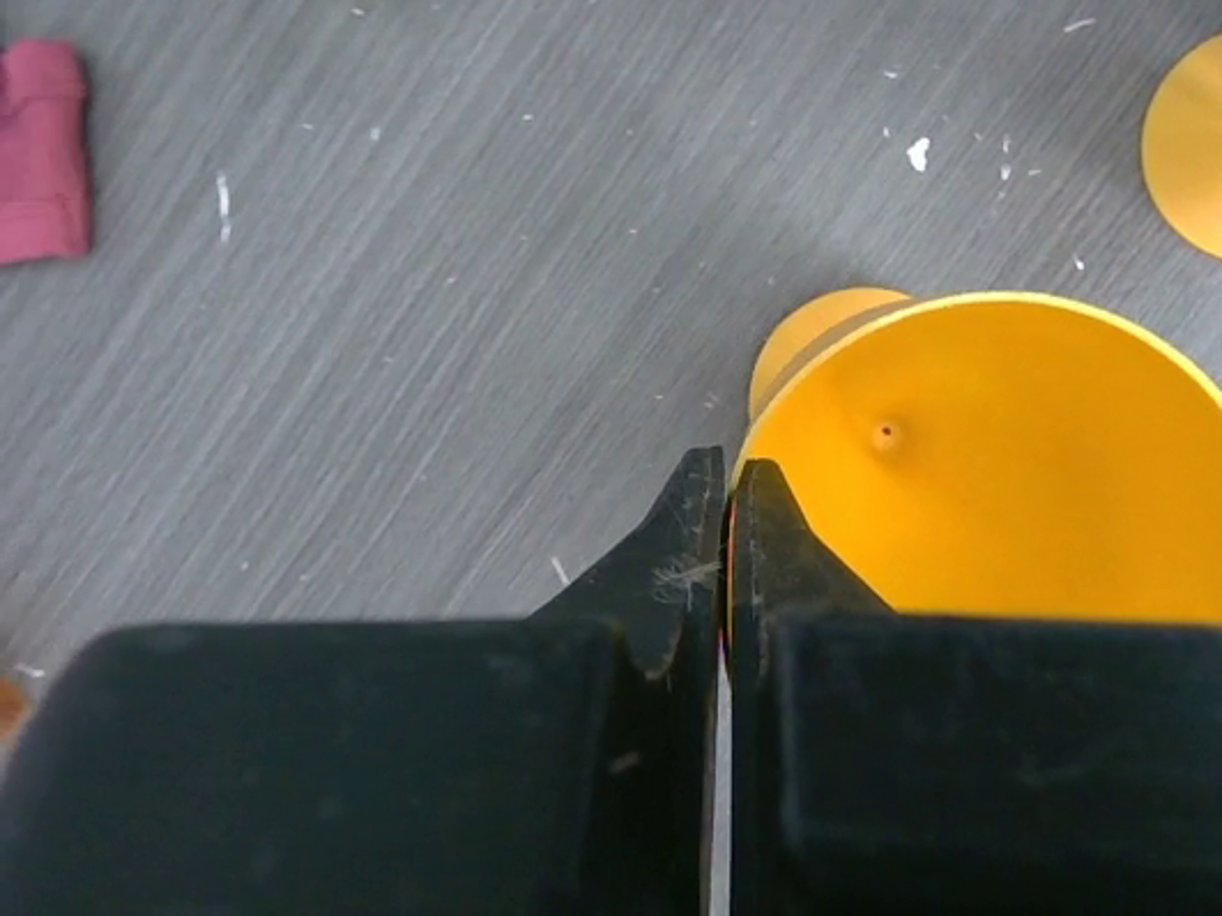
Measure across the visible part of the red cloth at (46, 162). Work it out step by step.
Actual span: about 7.3 cm
Edges: (46, 40), (46, 256)
Apparent span = 256 - 40 = 216 px
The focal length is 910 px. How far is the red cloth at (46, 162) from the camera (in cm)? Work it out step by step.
Distance = focal length * actual span / apparent span = 910 * 7.3 / 216 = 30.8 cm
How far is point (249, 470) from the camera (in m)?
0.318
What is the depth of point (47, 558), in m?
0.326
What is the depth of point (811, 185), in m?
0.297
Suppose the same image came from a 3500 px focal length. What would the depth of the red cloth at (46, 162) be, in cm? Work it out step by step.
Distance = focal length * actual span / apparent span = 3500 * 7.3 / 216 = 118.3 cm
